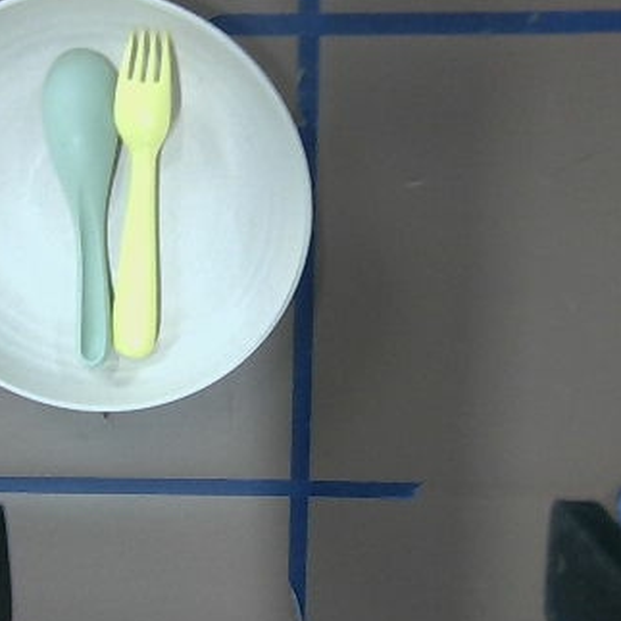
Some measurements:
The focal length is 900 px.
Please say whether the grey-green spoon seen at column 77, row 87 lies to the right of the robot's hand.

no

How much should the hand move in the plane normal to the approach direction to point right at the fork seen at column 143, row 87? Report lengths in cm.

It's 4.8 cm left and 8.3 cm up.

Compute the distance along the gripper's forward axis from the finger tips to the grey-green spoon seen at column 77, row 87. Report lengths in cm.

26.6 cm or so.

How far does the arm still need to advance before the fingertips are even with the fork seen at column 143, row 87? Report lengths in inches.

Roughly 10.3 in ahead of the tips.

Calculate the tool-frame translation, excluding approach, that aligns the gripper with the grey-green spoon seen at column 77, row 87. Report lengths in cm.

Go 7.8 cm left and 8.3 cm up.

